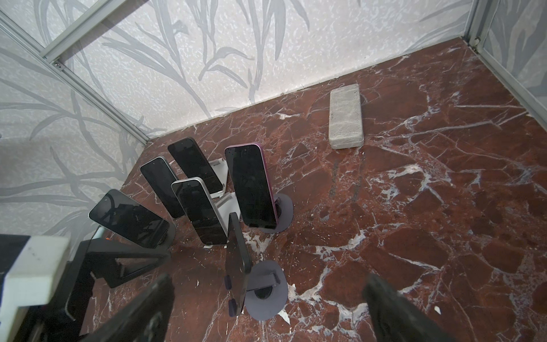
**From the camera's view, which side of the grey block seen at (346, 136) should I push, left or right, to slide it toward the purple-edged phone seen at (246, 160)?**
right

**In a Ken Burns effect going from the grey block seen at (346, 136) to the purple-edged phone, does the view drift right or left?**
left

